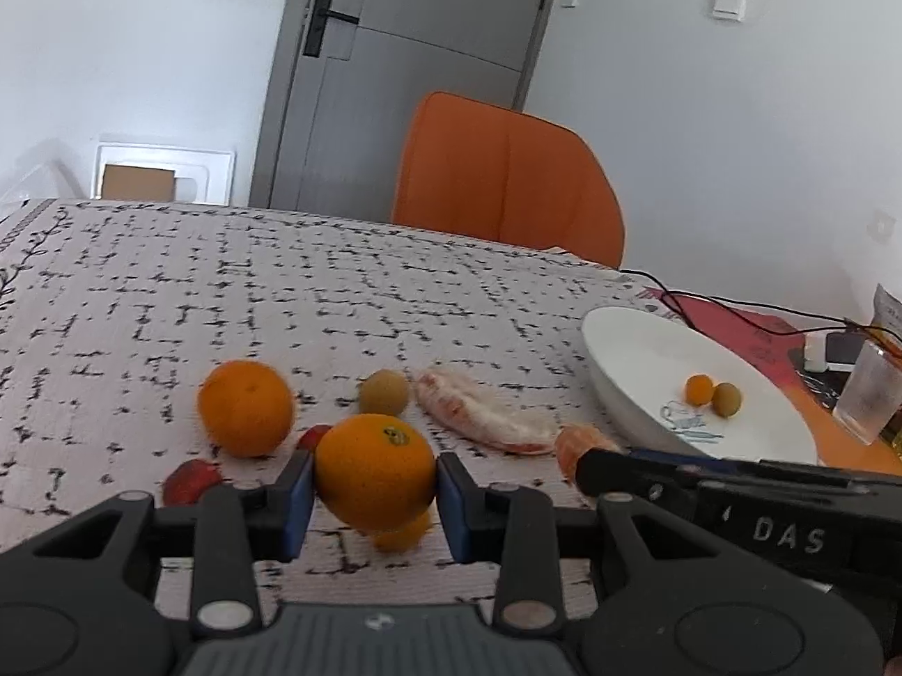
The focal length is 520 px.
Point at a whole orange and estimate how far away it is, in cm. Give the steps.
Pixel: (245, 405)
Edges: (197, 409), (294, 409)
Span in the image = 294 - 197 = 97 px
True span: about 4.1 cm
Distance = focal length * true span / span in the image = 520 * 4.1 / 97 = 22.0 cm
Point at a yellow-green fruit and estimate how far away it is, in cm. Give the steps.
Pixel: (384, 392)
Edges: (359, 392), (409, 392)
Span in the image = 409 - 359 = 50 px
True span: about 2.5 cm
Distance = focal length * true span / span in the image = 520 * 2.5 / 50 = 26.0 cm
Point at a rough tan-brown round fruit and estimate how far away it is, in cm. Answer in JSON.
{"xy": [725, 399], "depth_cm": 33.2}
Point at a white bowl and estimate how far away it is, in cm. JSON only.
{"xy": [644, 358], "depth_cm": 37.1}
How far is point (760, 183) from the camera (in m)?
0.821
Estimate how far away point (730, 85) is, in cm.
86.4
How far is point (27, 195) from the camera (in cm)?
125.0
